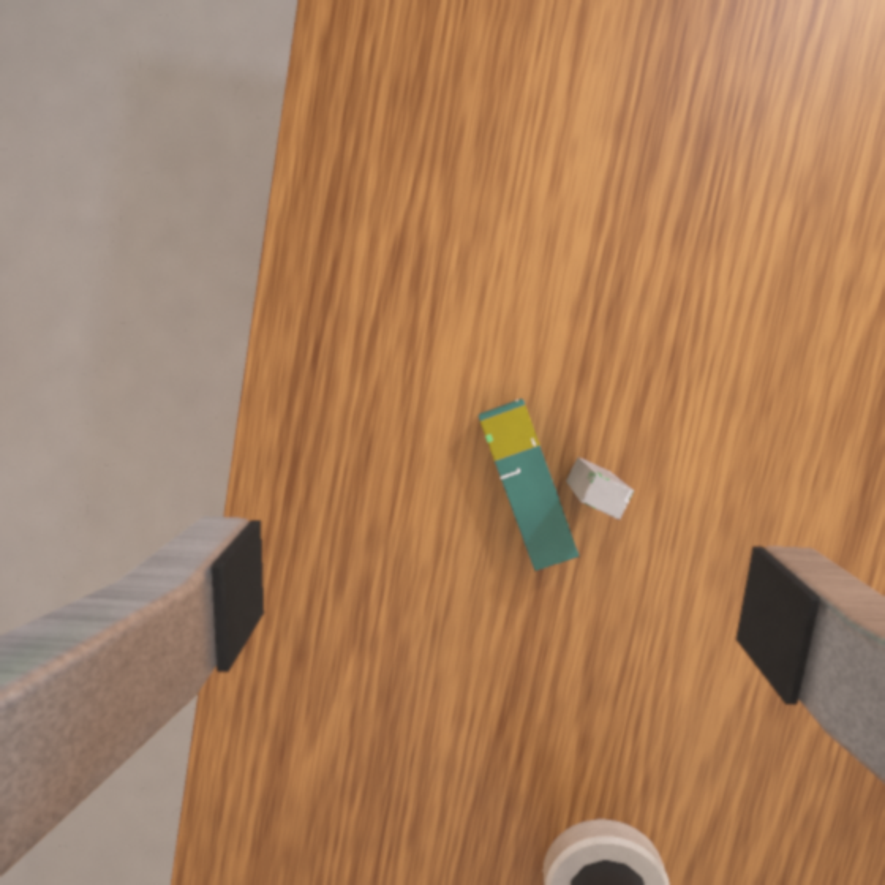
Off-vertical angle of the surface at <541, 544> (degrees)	90
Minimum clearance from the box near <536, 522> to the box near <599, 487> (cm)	1.0
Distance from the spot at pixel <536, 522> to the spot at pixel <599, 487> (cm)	6.6
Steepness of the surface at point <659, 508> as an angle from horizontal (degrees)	0
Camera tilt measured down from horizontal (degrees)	82
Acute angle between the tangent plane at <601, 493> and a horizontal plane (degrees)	0
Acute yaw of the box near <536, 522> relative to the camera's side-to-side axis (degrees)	70
